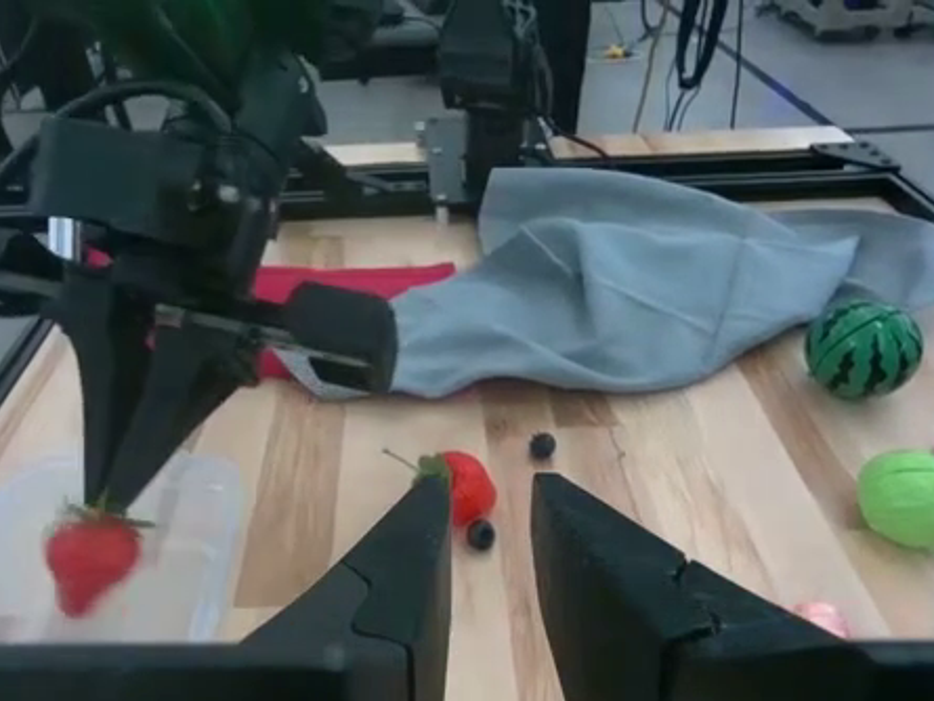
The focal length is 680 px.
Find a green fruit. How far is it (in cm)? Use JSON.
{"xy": [865, 338], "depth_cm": 39.6}
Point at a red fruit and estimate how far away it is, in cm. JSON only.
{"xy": [95, 538], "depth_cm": 25.5}
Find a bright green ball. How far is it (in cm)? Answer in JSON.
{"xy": [916, 494], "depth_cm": 32.9}
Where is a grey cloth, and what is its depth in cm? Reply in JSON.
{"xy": [641, 275], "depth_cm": 49.7}
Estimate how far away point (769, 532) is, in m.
0.357
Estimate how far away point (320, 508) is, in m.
0.378
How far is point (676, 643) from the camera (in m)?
0.063
